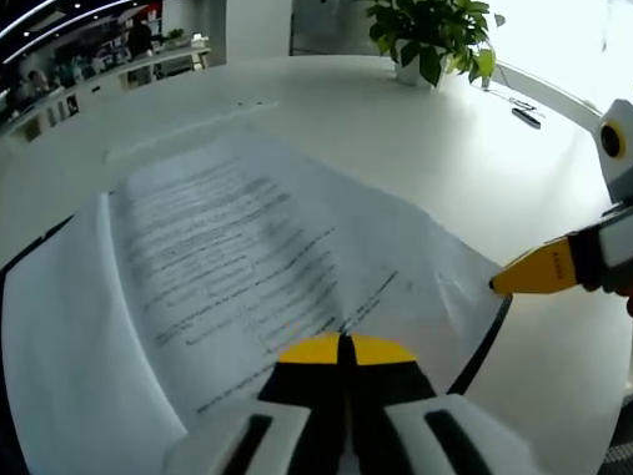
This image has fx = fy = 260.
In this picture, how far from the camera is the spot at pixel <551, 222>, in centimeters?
It's 20.3 centimeters away.

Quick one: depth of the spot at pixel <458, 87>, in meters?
Around 0.680 meters.

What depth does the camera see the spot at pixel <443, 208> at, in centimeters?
Estimated at 21.2 centimeters.

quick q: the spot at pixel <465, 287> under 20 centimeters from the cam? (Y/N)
Y

